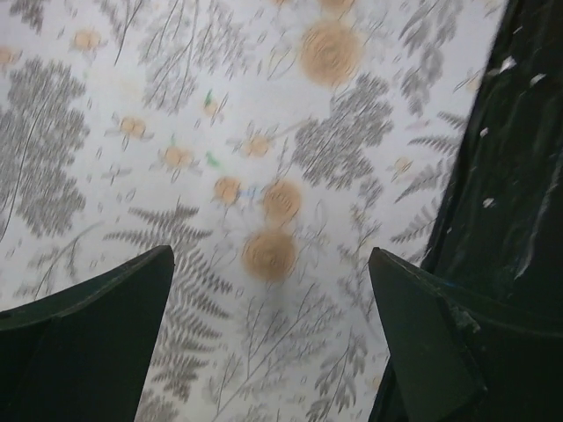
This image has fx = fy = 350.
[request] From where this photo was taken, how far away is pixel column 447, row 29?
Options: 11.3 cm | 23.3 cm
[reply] 23.3 cm
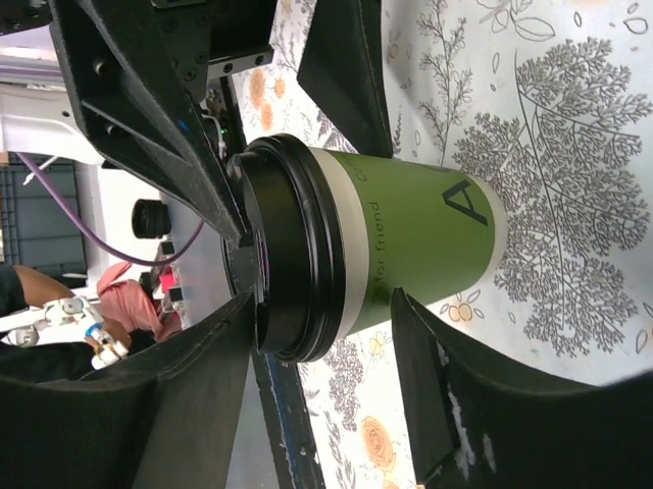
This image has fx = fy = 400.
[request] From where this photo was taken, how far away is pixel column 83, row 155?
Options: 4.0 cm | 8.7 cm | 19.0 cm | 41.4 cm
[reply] 41.4 cm
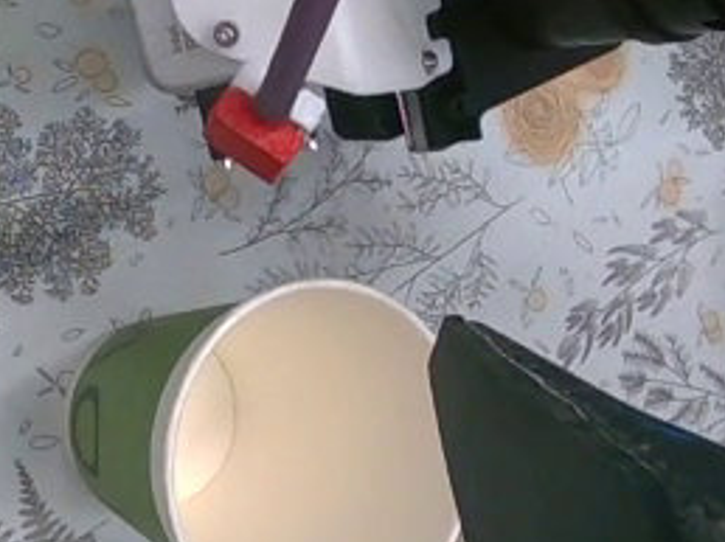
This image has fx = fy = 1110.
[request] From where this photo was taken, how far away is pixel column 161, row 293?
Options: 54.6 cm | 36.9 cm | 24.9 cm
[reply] 36.9 cm
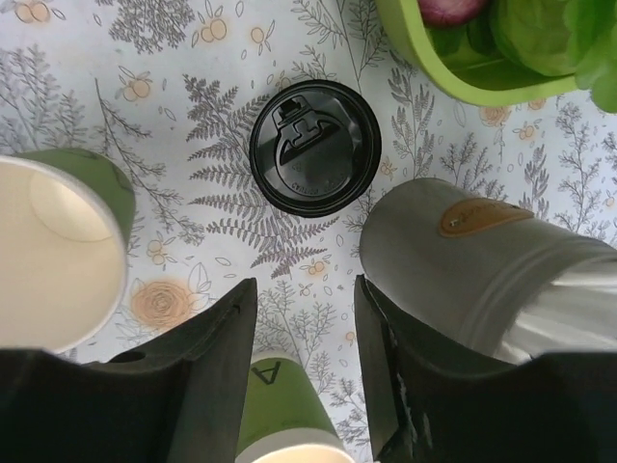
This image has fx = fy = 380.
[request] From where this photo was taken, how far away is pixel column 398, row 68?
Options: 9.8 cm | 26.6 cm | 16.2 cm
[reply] 26.6 cm
